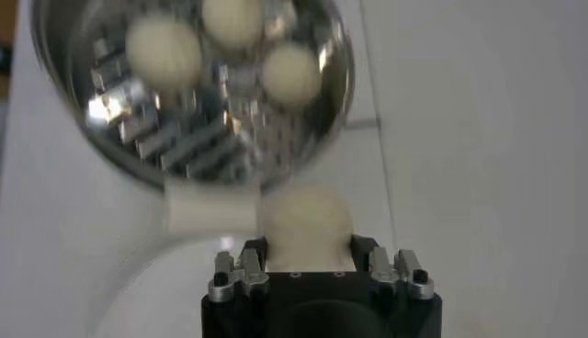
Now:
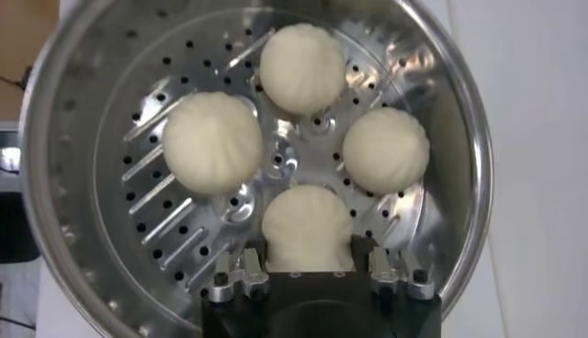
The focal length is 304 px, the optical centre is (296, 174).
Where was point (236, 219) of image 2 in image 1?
[182, 114]
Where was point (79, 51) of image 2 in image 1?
out of view
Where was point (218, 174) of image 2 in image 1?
[169, 70]
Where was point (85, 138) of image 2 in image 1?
[66, 40]
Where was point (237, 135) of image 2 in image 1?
[184, 46]
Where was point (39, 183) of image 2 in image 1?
[42, 46]
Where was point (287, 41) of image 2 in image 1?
out of view
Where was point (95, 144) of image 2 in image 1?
[72, 48]
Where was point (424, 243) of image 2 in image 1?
[317, 137]
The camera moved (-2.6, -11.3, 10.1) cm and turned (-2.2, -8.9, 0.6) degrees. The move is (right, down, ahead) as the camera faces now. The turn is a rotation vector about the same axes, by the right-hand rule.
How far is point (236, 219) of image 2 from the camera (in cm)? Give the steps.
Same point in image 1: (182, 114)
Lens distortion: small
With the camera's turn undone = (182, 114) rotated by (2.2, 8.9, -0.6) degrees = (232, 106)
Disparity in y = 106 - 219 = -113 px
Pixels from centre = 106 - 174 = -68 px
Depth = (focal length · move down - pixels from centre · move ahead) / disparity = (304 · (-11.3) - (-68) · 10.1) / (-113) = (-3435.2 - (-686.8)) / (-113) = -2748.4 / (-113) = 24.3 cm
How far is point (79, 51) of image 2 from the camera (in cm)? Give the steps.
Same point in image 1: out of view, so can't triangulate
Depth by eye ≈ 18.5 cm
